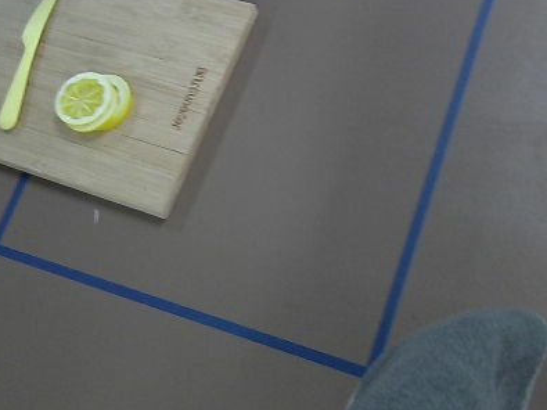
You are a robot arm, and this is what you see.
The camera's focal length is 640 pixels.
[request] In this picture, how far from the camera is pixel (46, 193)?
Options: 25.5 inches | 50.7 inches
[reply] 25.5 inches
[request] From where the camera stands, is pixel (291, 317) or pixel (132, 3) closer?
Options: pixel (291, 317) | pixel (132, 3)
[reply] pixel (291, 317)
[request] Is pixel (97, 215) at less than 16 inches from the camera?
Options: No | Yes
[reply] No
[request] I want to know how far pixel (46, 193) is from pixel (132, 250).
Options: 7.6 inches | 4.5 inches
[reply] 4.5 inches
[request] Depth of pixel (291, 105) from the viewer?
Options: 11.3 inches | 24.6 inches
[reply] 24.6 inches
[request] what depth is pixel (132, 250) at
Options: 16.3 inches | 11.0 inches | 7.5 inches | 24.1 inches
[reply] 24.1 inches
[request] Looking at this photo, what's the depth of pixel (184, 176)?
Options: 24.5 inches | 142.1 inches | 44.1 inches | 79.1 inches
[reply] 24.5 inches
